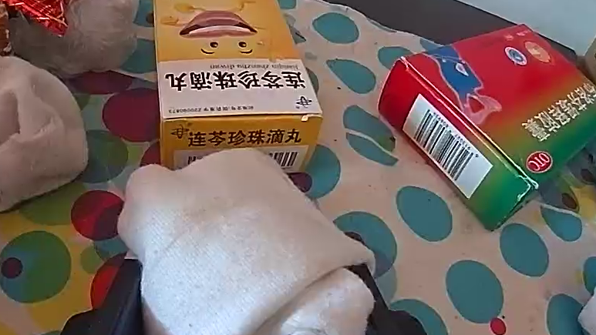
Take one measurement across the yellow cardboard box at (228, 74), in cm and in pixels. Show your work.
Real span ≈ 5.1 cm
Edges: (158, 77), (307, 72)
Apparent span = √((307 - 158)² + (77 - 72)²) = 149 px
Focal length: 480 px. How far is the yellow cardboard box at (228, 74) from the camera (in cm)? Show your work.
Depth = focal length × real span / apparent span = 480 × 5.1 / 149 = 16.4 cm
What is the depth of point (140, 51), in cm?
20.0
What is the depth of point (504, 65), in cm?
18.4
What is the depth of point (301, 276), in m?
0.098
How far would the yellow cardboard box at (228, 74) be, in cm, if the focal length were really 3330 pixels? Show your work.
Depth = focal length × real span / apparent span = 3330 × 5.1 / 149 = 114.0 cm
